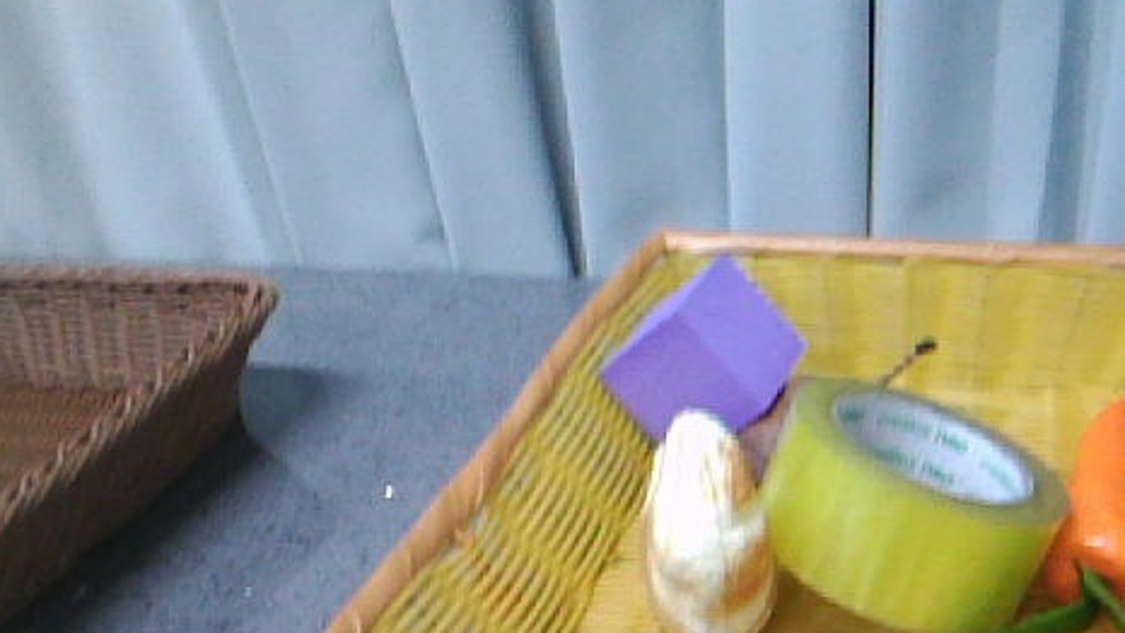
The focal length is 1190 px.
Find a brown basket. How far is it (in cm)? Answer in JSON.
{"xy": [102, 370], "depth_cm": 65.7}
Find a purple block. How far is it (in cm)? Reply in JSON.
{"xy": [715, 351], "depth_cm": 51.0}
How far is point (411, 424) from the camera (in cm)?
63.4
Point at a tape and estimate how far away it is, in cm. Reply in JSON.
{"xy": [908, 510], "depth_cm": 40.5}
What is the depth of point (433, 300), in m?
0.77
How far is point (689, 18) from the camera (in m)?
0.69
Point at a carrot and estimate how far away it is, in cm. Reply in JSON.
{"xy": [1106, 535], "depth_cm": 44.0}
